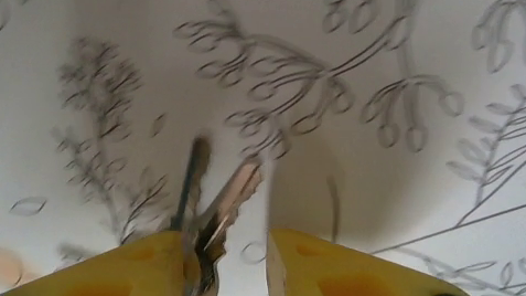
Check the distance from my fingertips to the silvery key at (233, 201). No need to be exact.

around 1 cm

